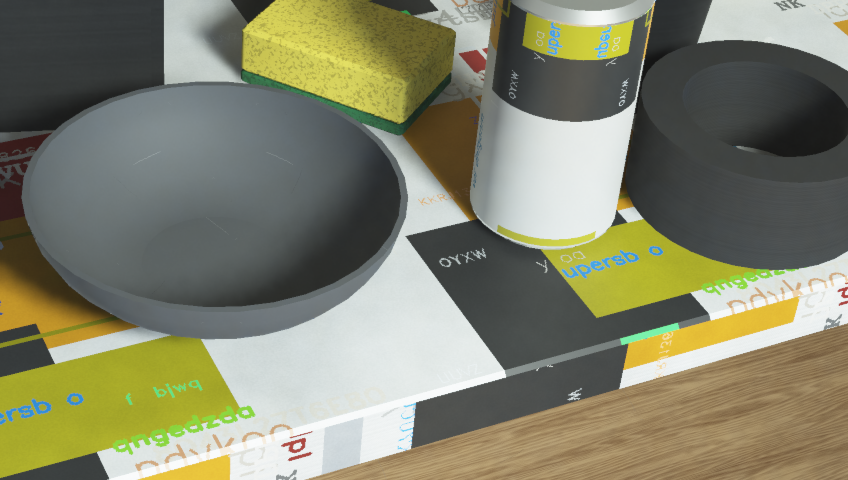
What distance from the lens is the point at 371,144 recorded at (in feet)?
2.55

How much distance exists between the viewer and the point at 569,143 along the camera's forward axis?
0.76 m

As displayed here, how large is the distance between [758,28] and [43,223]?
1.363 ft

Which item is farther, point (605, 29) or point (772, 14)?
point (772, 14)

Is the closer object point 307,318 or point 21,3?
point 307,318

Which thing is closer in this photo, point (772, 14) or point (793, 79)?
point (793, 79)

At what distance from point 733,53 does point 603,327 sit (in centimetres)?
16.8

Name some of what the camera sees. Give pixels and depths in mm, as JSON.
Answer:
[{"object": "bowl", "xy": [214, 207], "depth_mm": 793}]

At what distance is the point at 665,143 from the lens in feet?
2.59

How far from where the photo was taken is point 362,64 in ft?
2.77

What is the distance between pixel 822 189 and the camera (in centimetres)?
77.4

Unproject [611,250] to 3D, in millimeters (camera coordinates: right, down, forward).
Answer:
(83, 5, 800)

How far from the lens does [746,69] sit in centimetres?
84.5

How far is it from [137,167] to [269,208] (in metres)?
0.06

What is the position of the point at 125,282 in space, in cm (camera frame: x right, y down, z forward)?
(-12.3, 1.8, 74.8)

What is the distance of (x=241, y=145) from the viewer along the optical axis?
0.81 meters

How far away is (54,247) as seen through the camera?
73.1 cm

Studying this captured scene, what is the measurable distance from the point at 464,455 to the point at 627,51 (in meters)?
0.88
